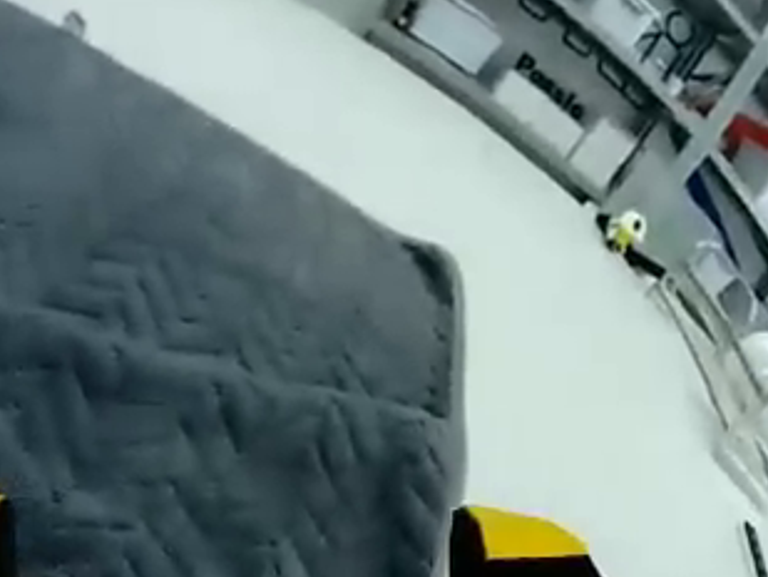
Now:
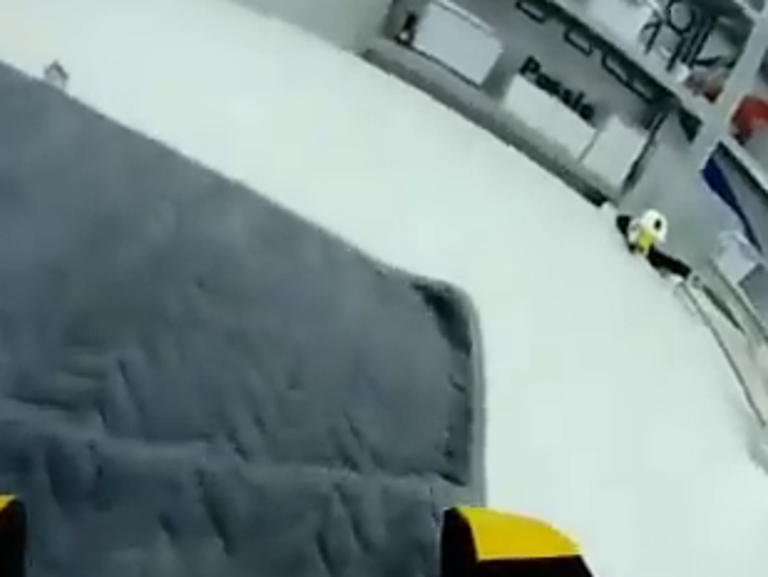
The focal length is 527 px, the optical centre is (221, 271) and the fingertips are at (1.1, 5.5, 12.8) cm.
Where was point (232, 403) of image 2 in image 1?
[239, 324]
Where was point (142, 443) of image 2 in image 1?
[162, 351]
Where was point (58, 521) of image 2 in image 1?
[86, 418]
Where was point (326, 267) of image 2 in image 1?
[324, 217]
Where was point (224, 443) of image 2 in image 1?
[234, 359]
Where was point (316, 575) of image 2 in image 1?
[317, 479]
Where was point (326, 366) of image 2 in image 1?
[323, 302]
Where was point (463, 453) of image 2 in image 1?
[444, 393]
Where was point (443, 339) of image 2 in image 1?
[429, 294]
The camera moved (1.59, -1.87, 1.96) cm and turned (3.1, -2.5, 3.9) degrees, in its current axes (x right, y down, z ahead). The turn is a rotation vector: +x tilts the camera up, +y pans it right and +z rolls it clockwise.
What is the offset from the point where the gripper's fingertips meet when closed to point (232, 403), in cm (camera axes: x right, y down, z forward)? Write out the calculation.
In image 1: (239, 324)
Lens distortion: small
Without the rotation = (239, 324) rotated by (-3.1, 2.5, -3.9) degrees = (267, 351)
Shift in y = 351 - 403 = -52 px
Pixels from centre = 351 - 271 = 80 px
Depth = (focal length · move down - pixels from centre · move ahead) / shift = (527 · (-1.87) - 80 · 1.96) / (-52) = (-985.49 - 156.8) / (-52) = -1142.29 / (-52) = 22.0 cm
Right of the camera = (x - centre x) · depth / focal length = (232 - 221) · 22.0 / 527 = 0.5 cm
Down from the camera = (y - centre y) · depth / focal length = (403 - 271) · 22.0 / 527 = 5.5 cm
From the fingertips = (right, down, depth) - fingertips = (0.5, 5.5, 22.0) - (1.1, 5.5, 12.8) = (-0.6, 0.0, 9.2) cm
Would closing now pinch that exact spot? no
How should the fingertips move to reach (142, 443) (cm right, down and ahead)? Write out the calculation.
In image 1: (162, 351)
Lens distortion: too large to triangulate
Depth ≈ 18.0 cm
Right of the camera ≈ -2.8 cm
Down from the camera ≈ 6.2 cm
From the fingertips = (right, down, depth) - fingertips = (-2.8, 6.2, 18.0) - (1.1, 5.5, 12.8) = (-3.9, 0.7, 5.2) cm
Would closing now pinch that exact spot? no
